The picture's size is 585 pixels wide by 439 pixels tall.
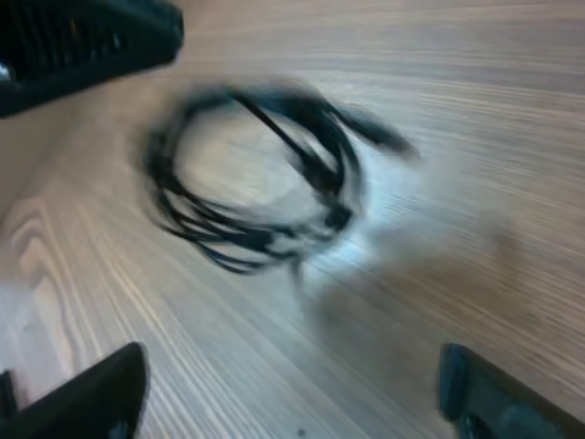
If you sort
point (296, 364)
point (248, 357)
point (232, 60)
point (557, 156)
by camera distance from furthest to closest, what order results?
point (232, 60), point (248, 357), point (296, 364), point (557, 156)

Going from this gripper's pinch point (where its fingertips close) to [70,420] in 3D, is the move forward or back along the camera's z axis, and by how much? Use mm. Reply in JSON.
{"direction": "back", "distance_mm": 31}

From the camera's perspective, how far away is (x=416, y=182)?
0.885 feet

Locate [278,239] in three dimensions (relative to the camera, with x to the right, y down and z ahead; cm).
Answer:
(-1.1, 1.7, 32.6)

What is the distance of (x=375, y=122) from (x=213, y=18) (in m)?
0.385

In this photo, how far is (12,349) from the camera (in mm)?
553

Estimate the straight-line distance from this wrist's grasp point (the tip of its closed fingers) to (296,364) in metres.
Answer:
0.188

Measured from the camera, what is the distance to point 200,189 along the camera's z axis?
42.3 centimetres

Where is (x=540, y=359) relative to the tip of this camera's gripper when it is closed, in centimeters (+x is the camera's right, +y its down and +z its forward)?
(12.0, 3.4, 9.5)

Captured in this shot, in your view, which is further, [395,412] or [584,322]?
[395,412]

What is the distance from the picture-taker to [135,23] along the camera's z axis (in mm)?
142

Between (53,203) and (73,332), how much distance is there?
30.4cm

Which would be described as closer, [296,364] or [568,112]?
[568,112]

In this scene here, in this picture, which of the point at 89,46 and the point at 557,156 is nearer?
the point at 89,46

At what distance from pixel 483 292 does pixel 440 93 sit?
14.9cm

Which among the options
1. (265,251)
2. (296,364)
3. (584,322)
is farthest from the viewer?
(265,251)

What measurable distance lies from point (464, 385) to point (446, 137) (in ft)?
0.704

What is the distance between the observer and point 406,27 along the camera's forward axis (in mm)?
332

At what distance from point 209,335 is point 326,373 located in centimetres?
12.0

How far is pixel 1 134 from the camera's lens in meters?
0.759

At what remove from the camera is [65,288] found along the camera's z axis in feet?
1.728

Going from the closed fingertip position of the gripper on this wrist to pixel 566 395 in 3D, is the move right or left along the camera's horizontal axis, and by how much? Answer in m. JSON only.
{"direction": "right", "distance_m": 0.125}

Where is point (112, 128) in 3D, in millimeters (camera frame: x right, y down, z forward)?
(-291, -147, 643)

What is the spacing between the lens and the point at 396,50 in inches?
12.93

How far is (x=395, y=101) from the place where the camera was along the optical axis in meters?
0.308

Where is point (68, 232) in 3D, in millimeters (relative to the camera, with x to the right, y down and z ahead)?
(-333, 19, 592)

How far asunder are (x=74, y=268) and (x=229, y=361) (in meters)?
0.332
